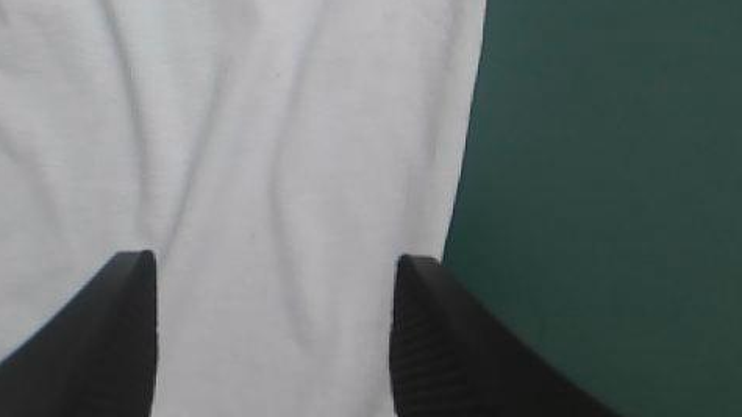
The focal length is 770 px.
Taken left-right from the claw, the white T-shirt at (160,49) is located five centimetres to the left.
Moving straight along its axis, the tool tip reaches the level of the white T-shirt at (160,49) after twenty-four centimetres.
